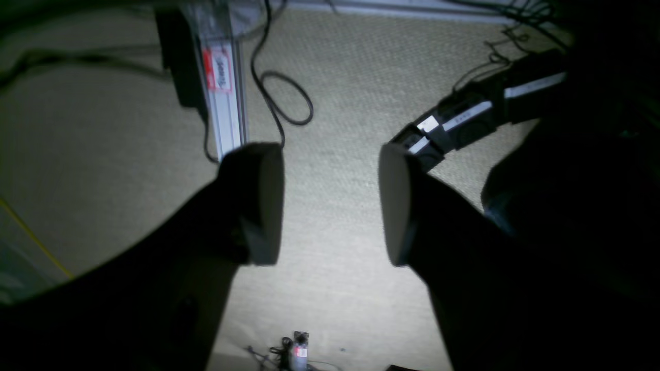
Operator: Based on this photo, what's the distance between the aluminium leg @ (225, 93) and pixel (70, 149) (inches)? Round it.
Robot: 21 inches
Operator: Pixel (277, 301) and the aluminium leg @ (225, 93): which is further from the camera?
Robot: pixel (277, 301)
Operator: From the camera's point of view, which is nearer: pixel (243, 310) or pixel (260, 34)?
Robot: pixel (260, 34)
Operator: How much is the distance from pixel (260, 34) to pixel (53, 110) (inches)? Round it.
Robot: 22 inches
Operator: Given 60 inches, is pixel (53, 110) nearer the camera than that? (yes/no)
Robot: yes
